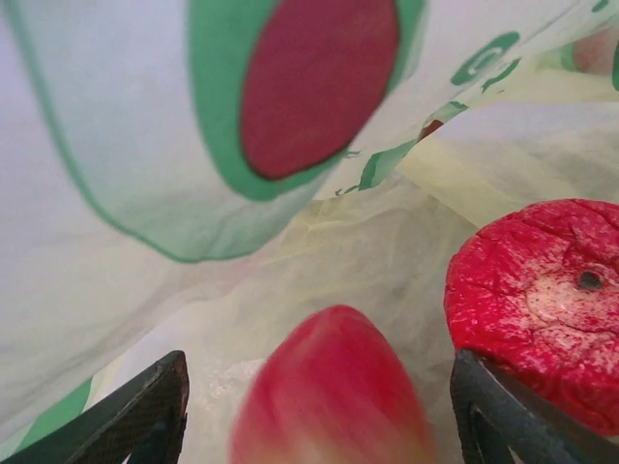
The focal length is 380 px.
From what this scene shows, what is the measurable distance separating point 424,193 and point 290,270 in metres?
0.083

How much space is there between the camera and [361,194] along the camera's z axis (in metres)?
0.223

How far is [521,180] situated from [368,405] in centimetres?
13.4

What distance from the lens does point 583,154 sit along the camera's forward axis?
0.173m

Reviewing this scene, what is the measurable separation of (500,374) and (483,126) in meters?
0.173

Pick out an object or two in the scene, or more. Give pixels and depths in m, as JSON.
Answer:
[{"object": "red apple", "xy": [546, 290], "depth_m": 0.088}, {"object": "red fruit", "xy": [335, 396], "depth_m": 0.106}]

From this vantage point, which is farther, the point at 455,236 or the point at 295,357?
the point at 455,236

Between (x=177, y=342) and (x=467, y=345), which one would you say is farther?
(x=177, y=342)

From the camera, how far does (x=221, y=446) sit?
0.163 meters

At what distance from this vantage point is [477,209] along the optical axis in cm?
18.0

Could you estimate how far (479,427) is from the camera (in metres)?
0.082

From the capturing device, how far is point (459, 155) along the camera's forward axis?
8.14 inches

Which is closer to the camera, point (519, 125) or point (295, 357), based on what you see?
point (295, 357)

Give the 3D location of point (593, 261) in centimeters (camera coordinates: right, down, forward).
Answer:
(6.5, 0.7, 8.7)

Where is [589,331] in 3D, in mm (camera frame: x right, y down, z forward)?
(59, 21, 79)

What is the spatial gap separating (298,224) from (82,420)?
0.573ft

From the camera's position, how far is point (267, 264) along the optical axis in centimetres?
22.1

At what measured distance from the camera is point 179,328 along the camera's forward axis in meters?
0.221
